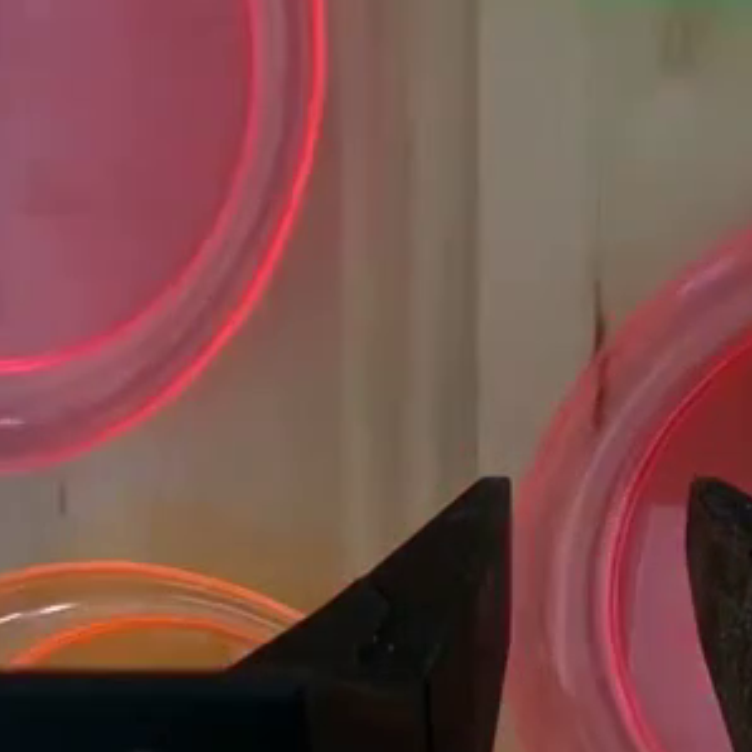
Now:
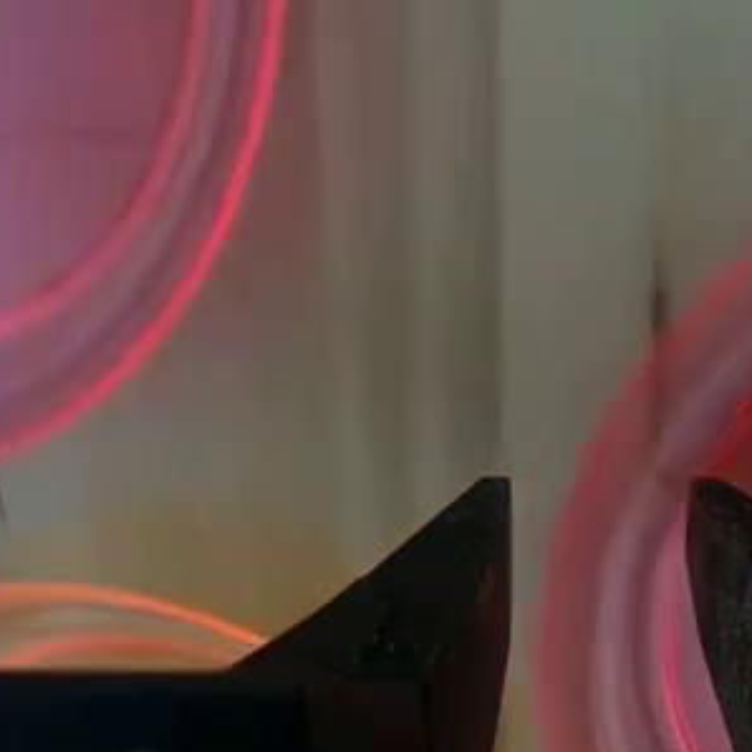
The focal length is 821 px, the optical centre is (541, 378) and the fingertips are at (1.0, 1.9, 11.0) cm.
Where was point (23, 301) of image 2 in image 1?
[96, 335]
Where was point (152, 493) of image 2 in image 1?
[193, 488]
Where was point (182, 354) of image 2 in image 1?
[223, 378]
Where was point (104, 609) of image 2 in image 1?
[152, 584]
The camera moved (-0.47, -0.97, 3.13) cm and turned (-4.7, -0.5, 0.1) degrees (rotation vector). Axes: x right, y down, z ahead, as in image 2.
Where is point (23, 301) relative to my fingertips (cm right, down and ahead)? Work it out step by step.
In image 1: (96, 335)
Lens distortion: small
Without the rotation = (96, 335) rotated by (4.7, 0.5, -0.1) degrees = (102, 268)
Parallax in x = 102 - 23 = 79 px
Pixels from centre = 102 - 541 = -439 px
Depth = (focal length · move right - pixels from centre · move ahead) / parallax = (821 · (-0.47) - (-439) · 3.13) / 79 = (-385.87 - (-1374.07)) / 79 = 988.2 / 79 = 12.5 cm
Right of the camera = (x - centre x) · depth / focal length = (23 - 541) · 12.5 / 821 = -7.9 cm
Down from the camera = (y - centre y) · depth / focal length = (301 - 378) · 12.5 / 821 = -1.2 cm
Offset = (right, down, depth) - fingertips = (-7.9, -1.2, 12.5) - (1.0, 1.9, 11.0) = (-8.9, -3.1, 1.5) cm
Would closing now pinch that exact spot? no
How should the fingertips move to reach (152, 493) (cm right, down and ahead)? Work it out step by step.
In image 1: (193, 488)
Lens distortion: small
Without the rotation = (193, 488) rotated by (4.7, 0.5, -0.1) degrees = (204, 420)
Parallax in y = 420 - 493 = -73 px
Pixels from centre = 420 - 378 = 42 px
Depth = (focal length · move down - pixels from centre · move ahead) / parallax = (821 · (-0.97) - 42 · 3.13) / (-73) = (-796.37 - 131.46) / (-73) = -927.83 / (-73) = 12.7 cm
Right of the camera = (x - centre x) · depth / focal length = (152 - 541) · 12.7 / 821 = -6.0 cm
Down from the camera = (y - centre y) · depth / focal length = (493 - 378) · 12.7 / 821 = 1.8 cm
Offset = (right, down, depth) - fingertips = (-6.0, 1.8, 12.7) - (1.0, 1.9, 11.0) = (-7.0, -0.1, 1.7) cm
Would closing now pinch that exact spot? no
